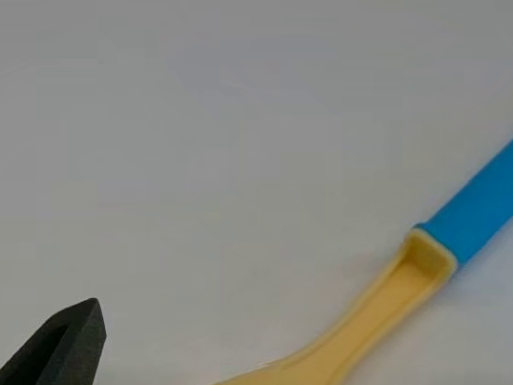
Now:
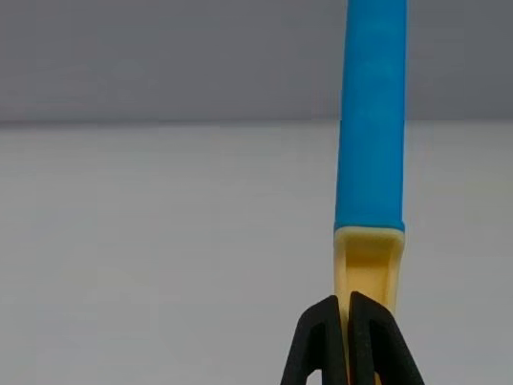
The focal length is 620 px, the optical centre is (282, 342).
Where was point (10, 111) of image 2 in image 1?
out of view
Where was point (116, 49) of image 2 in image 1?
out of view
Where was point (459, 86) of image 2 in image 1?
out of view
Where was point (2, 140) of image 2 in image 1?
out of view
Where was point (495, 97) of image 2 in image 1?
out of view
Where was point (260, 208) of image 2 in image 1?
out of view
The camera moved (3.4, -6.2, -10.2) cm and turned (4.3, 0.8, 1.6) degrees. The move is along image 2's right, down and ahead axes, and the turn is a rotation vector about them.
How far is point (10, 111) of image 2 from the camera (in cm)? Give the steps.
Same point in image 1: out of view, so can't triangulate
Depth by eye ~ 38.8 cm
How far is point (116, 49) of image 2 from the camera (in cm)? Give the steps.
Same point in image 1: out of view, so can't triangulate
Depth by eye ~ 34.3 cm
